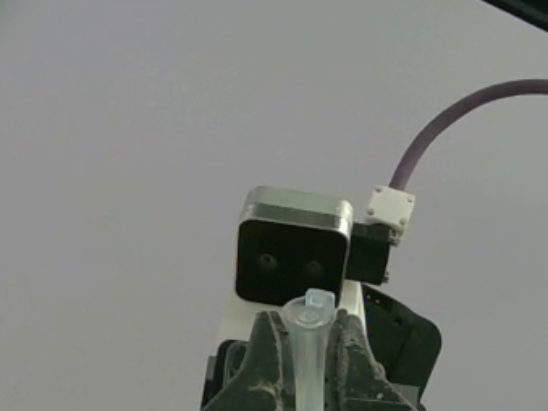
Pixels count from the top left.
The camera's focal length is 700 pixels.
Operator: Is the surface at 518,207 located more distant from the camera compared to the surface at 333,282? (yes/no)
Robot: Yes.
Operator: Is the surface at 118,319 more in the foreground than the surface at 312,350? (yes/no)
Robot: No.
Operator: Estimate the camera's range to the surface at 518,347. [inches]
Robot: 26.8 inches.
Operator: What's the spatial distance between the surface at 354,89 and the surface at 118,319, in inches?
Robot: 13.8 inches.
